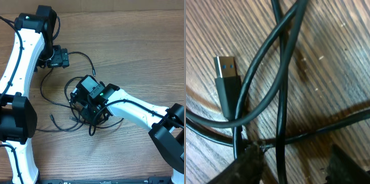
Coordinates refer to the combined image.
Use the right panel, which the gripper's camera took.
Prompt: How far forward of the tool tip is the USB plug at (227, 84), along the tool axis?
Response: 0.023 m ahead.

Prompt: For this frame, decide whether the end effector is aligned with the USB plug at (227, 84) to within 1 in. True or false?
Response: False

